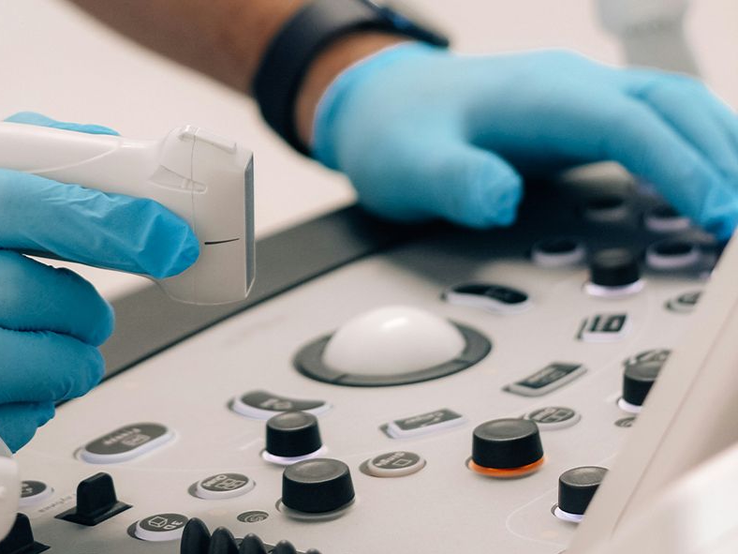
From this vantage point, how far off is the ultrasound control panel in m? Roughly is fine.

0.60 m

Please tell me the depth of the illuminated button at (125, 443) as seen from the camera. Report lengths in m. Roughly is fine.

0.61 m

Range to the white plastic housing at (101, 167) in m? Roughly is fine.

0.53 m

Roughly how far is the ultrasound control panel at (356, 434) from the illuminated button at (125, 443) in the actual scene in m? Roughly is fine.

0.07 m

From this vantage point, how far off is the point at (510, 475) in m? Roughly is fine.

0.55 m

